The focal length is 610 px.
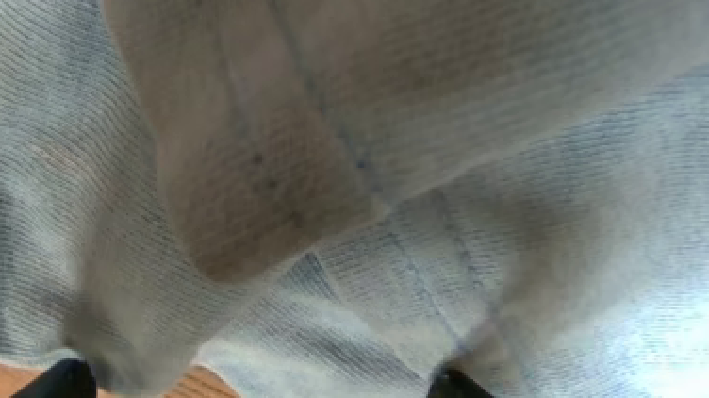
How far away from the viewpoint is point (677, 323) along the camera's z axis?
0.105m

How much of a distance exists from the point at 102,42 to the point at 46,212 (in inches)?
1.34

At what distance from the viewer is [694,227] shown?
0.314ft

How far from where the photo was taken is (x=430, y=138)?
0.082 m

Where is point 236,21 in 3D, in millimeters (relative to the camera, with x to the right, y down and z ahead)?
(-16, -24, 80)

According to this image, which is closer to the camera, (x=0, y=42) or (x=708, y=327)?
(x=0, y=42)

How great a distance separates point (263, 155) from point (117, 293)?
4.3cm

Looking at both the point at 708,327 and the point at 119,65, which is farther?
the point at 708,327

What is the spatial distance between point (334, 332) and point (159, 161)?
1.69 inches

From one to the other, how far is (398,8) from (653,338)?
7.0 centimetres

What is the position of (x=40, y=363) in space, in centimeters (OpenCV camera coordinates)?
(-6.3, 3.3, 11.6)

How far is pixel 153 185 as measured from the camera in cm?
9.4

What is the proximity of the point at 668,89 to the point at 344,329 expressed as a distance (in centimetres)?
6.0

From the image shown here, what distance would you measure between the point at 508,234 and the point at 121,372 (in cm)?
7.6

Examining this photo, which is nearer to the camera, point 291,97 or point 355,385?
point 291,97

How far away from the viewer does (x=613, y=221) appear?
9.5cm

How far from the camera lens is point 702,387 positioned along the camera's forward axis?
0.113 metres

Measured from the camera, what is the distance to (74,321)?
0.363ft

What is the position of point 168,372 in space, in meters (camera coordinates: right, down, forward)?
(-0.035, 0.033, 0.114)

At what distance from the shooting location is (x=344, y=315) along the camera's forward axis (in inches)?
4.17

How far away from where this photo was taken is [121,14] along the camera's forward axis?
7.9 centimetres
